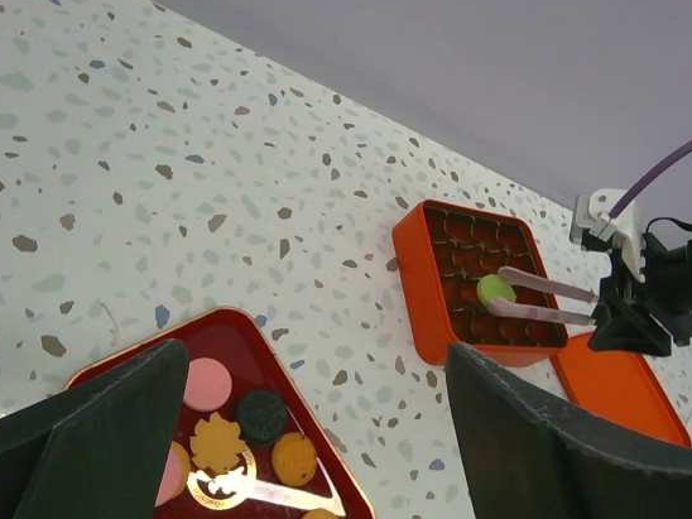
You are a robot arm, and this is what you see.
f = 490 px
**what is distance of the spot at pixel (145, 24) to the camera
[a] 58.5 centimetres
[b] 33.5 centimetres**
[a] 58.5 centimetres

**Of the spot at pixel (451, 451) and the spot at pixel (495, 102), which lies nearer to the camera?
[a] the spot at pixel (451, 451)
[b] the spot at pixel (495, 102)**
[a] the spot at pixel (451, 451)

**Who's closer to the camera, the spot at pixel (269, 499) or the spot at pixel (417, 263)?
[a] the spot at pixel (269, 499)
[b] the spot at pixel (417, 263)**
[a] the spot at pixel (269, 499)

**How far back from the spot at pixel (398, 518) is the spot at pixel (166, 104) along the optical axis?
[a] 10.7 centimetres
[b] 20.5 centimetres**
[a] 10.7 centimetres

